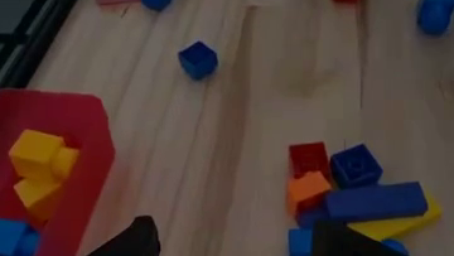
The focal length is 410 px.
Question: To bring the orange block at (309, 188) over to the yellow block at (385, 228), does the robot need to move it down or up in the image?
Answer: down

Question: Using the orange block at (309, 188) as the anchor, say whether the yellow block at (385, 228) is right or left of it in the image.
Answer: right

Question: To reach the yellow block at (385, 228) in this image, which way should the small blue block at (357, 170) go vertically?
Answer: down

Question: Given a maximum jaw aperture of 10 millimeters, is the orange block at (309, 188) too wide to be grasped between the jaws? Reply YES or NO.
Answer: YES

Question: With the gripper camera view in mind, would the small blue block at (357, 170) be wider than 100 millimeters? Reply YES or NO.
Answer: NO

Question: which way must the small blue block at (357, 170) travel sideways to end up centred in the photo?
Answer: left

